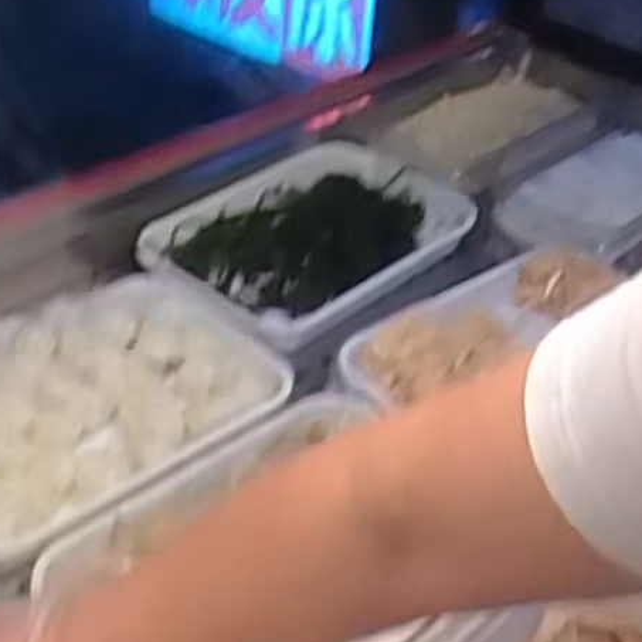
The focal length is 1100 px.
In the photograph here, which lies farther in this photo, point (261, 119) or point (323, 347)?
point (261, 119)

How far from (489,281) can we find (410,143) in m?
0.28

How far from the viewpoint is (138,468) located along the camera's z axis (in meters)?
0.77

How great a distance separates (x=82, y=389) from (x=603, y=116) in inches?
26.47

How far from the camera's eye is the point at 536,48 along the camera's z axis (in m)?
1.31

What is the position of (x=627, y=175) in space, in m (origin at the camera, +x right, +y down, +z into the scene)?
(0.309, -0.147, 1.136)

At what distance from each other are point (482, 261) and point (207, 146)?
0.29m

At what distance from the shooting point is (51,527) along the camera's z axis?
717mm

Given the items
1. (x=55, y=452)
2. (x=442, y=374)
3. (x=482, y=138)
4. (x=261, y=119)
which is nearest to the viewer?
(x=55, y=452)

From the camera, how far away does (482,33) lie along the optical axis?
4.322 feet

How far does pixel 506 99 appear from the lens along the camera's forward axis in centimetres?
126.9

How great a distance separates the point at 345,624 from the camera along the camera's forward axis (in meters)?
0.46

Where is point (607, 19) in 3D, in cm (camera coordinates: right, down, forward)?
(35.9, -37.9, 142.3)

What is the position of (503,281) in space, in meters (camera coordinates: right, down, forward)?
(0.159, -0.034, 0.970)

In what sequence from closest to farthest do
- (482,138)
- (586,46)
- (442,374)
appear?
1. (442,374)
2. (482,138)
3. (586,46)

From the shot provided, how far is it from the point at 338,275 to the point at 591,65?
0.55 meters

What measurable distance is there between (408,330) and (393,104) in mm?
391

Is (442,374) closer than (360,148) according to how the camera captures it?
Yes

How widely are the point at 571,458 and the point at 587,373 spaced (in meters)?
0.03

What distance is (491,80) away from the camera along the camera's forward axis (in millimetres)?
1263

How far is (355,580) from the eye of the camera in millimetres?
440

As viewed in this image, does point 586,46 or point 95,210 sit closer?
point 95,210

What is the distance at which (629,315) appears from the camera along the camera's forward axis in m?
0.33
